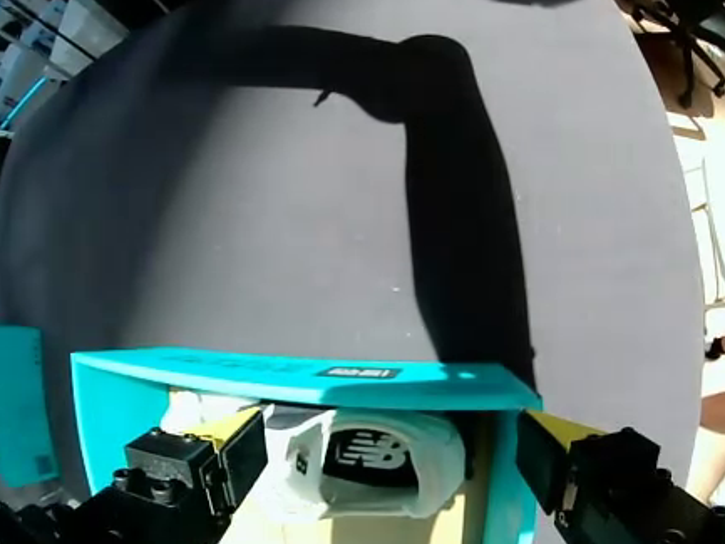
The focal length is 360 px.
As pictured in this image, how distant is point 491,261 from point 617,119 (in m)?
0.225

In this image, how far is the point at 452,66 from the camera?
1.107ft

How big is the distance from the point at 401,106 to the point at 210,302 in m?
0.293

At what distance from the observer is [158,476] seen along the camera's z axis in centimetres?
6.1

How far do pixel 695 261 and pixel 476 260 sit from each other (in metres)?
0.249

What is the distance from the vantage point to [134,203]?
0.423 metres

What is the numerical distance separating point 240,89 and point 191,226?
0.622ft

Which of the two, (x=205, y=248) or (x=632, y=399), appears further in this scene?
(x=205, y=248)

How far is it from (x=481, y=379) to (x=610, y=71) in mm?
389

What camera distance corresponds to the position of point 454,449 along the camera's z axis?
209mm

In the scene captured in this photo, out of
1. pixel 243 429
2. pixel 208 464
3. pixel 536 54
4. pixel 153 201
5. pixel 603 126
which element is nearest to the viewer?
pixel 208 464

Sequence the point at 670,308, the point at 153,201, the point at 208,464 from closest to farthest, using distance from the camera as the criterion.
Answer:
the point at 208,464
the point at 670,308
the point at 153,201

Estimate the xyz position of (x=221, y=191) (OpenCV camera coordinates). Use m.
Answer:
(-0.164, -0.093, 0.382)

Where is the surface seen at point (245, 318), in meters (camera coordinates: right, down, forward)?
(-0.122, 0.048, 0.351)

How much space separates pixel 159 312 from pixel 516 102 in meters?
0.470

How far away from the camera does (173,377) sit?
18.8 centimetres

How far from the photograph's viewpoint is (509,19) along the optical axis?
330mm

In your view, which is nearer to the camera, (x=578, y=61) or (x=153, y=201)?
(x=578, y=61)

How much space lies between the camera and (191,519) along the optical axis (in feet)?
0.186

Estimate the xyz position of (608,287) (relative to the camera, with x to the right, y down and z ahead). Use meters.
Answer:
(0.226, 0.013, 0.270)

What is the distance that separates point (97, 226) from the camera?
1.454 feet

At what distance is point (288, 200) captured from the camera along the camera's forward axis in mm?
357
